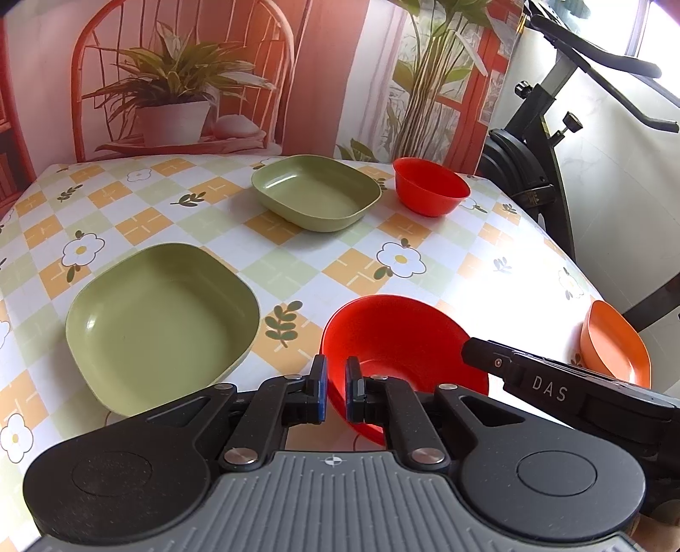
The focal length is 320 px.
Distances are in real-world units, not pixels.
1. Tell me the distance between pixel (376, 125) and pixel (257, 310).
54.3 cm.
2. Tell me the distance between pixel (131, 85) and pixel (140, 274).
39.6 cm.
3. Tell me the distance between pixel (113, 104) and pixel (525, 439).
64.7 cm.
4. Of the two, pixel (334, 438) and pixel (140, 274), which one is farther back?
Pixel (140, 274).
